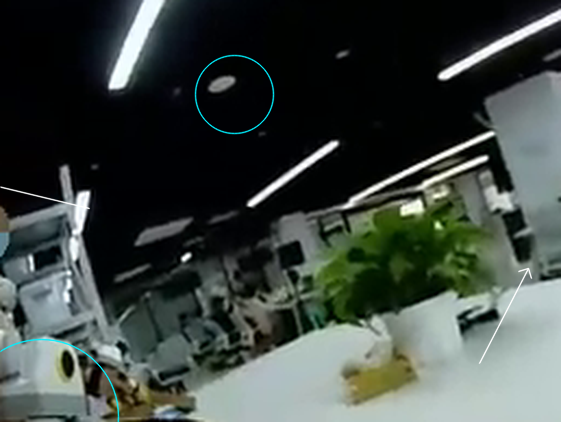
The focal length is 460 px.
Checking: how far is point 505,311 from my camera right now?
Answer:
0.99m
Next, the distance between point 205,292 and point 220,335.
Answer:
0.60m
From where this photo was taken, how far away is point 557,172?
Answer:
4.72m
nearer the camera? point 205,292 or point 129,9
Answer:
point 129,9
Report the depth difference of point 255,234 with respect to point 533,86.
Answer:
1.05m
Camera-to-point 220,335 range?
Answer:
5.61m
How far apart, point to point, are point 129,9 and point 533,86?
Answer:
4.63m
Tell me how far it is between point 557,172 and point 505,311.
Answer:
4.64m
